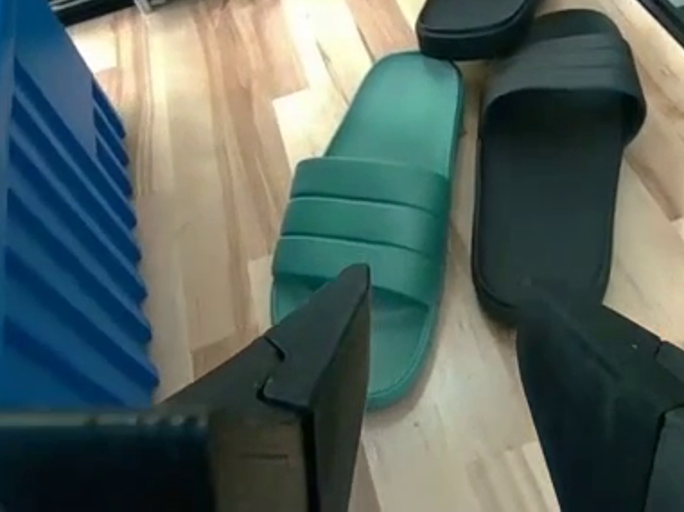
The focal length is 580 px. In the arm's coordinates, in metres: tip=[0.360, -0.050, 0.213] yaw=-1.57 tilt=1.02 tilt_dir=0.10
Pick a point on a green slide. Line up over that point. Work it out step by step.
Green slide: at (368, 216)
Spot straight below the gripper: (497, 510)
Offset right in the picture ≈ -0.055 m
Offset up in the picture ≈ 0.138 m
Picture right, in the arm's axes = (cos(yaw), sin(yaw)) = (cos(-1.57), sin(-1.57)) = (0.001, -1.000)
Picture up, in the arm's axes = (-sin(yaw), cos(yaw)) = (1.000, 0.001)
Move = offset right * picture right + offset up * picture up = -0.055 * (0.001, -1.000) + 0.138 * (1.000, 0.001) = (0.138, 0.055) m
New position = tip + move = (0.360, -0.050) + (0.138, 0.055) = (0.498, 0.005) m
Distance to move = sqrt(0.138^2 + 0.055^2) = 0.149 m
Already lined up (within 0.02 m)? 0.149 >= 0.02, so no
